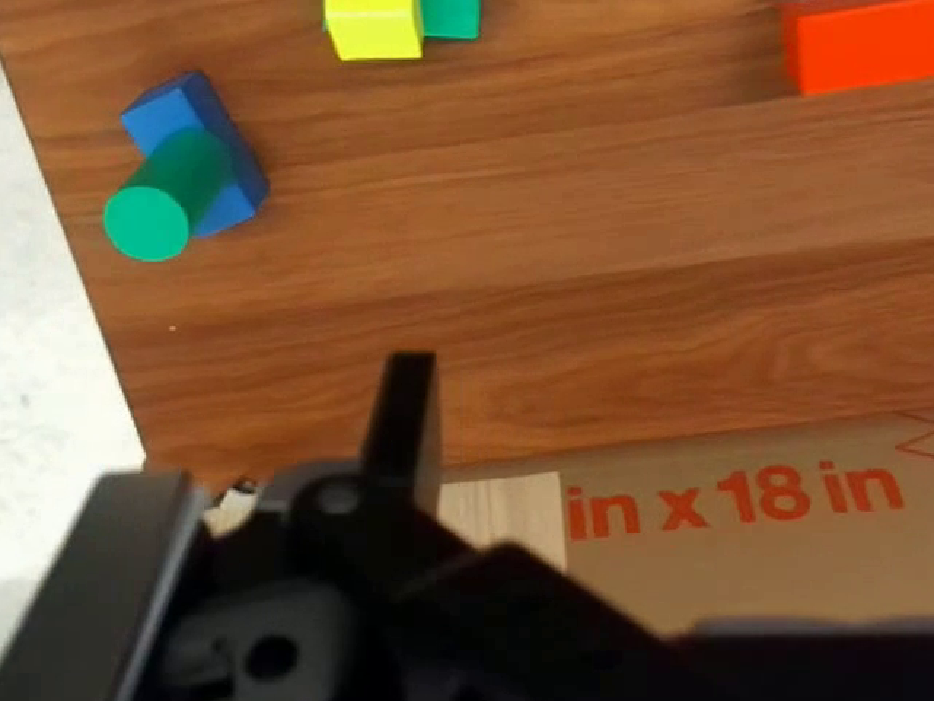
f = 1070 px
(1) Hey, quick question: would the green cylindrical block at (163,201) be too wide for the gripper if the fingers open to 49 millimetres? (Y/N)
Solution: N
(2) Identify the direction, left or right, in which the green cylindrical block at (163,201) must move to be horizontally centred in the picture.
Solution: right
